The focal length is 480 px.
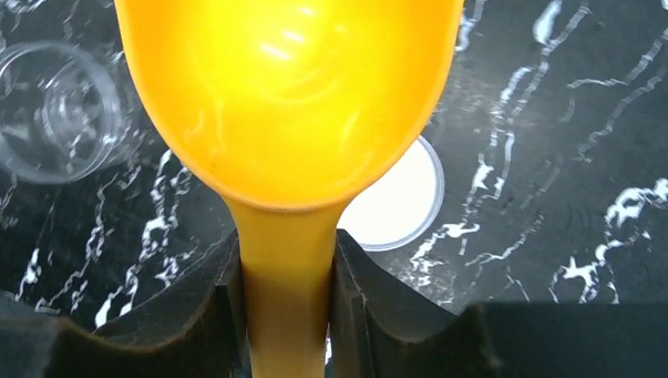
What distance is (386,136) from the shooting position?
9.3cm

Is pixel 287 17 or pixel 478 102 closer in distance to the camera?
pixel 287 17

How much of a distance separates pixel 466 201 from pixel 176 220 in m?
0.198

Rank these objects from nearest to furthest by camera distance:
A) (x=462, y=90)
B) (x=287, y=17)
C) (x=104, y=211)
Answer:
(x=287, y=17) < (x=462, y=90) < (x=104, y=211)

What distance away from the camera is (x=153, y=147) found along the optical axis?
32.5cm

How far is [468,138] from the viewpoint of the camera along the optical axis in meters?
0.314

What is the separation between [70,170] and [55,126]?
0.032 m

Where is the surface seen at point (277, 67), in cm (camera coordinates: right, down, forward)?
(-1.0, -2.2, 8.7)

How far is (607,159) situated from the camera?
31.3 cm

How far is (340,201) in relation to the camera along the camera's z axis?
9.6 cm

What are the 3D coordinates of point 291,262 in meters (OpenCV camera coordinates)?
(-0.010, 0.016, 0.107)

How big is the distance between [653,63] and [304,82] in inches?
11.67

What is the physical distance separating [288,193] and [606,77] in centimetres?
28.3

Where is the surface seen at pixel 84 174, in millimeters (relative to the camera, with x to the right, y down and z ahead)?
(-179, -10, 330)

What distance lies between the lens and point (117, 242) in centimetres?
33.8

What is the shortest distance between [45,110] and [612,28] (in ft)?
1.233

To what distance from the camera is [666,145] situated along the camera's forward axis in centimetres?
31.0

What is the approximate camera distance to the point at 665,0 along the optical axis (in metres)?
0.296

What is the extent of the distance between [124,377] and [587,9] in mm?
331

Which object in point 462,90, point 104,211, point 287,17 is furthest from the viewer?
point 104,211

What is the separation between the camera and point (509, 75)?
0.307 meters

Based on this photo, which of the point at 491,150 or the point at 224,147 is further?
the point at 491,150
